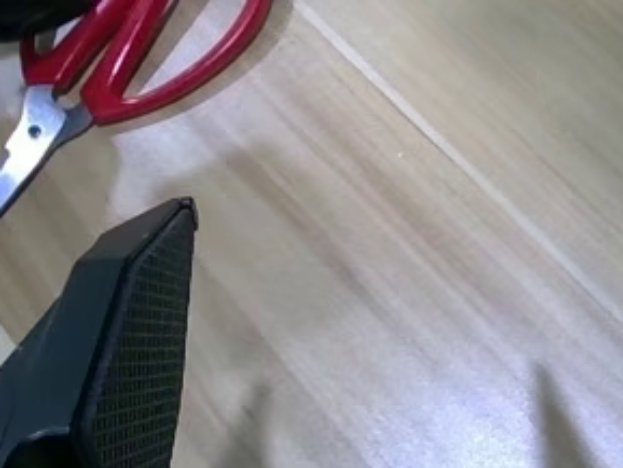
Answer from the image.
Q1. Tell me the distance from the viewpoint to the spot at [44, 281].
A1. 0.274m.

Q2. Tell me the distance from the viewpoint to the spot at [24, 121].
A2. 0.285m.

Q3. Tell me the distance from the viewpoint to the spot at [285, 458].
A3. 0.245m.

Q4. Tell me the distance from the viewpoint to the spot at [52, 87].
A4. 0.289m.

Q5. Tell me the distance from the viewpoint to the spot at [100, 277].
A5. 0.105m.

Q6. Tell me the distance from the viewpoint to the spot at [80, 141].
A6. 0.289m.

